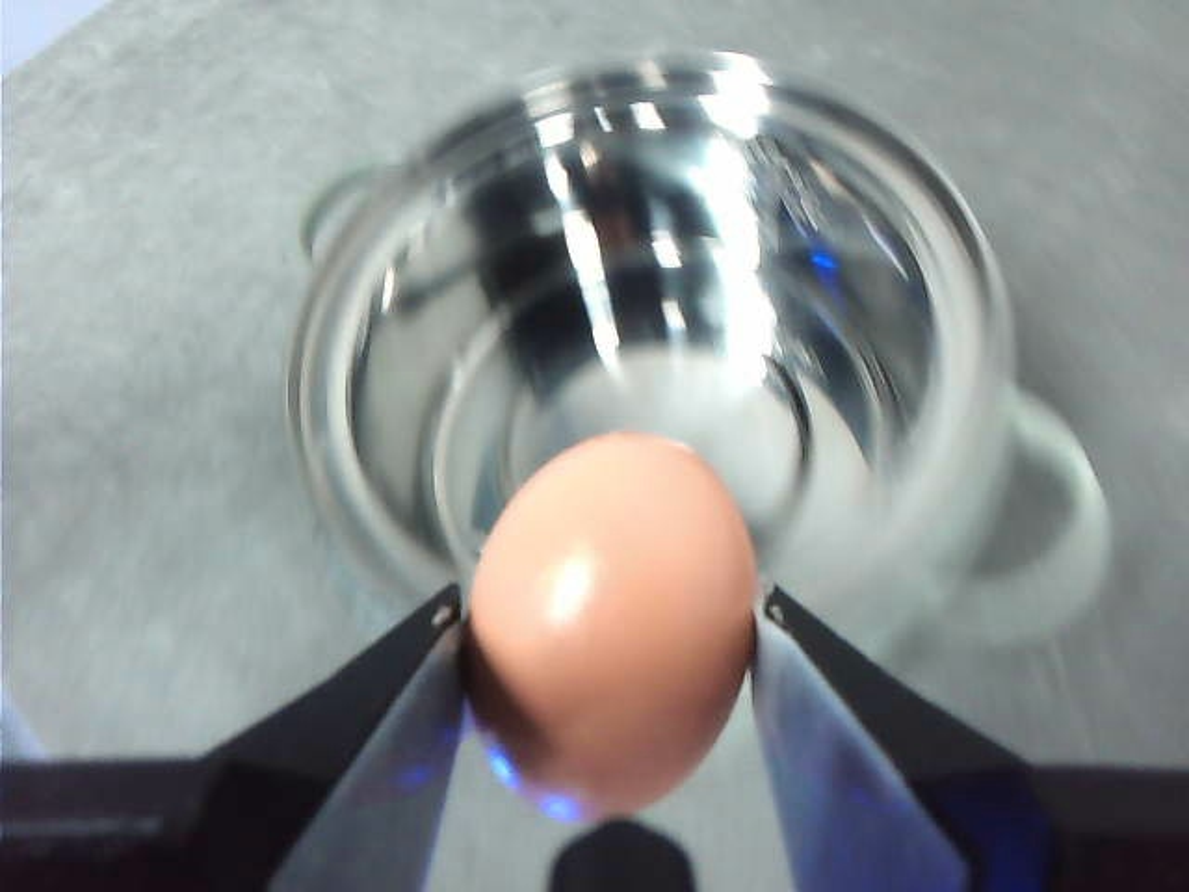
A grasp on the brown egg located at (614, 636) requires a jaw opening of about 4.0 centimetres.
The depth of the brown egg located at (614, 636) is 10.5 centimetres.
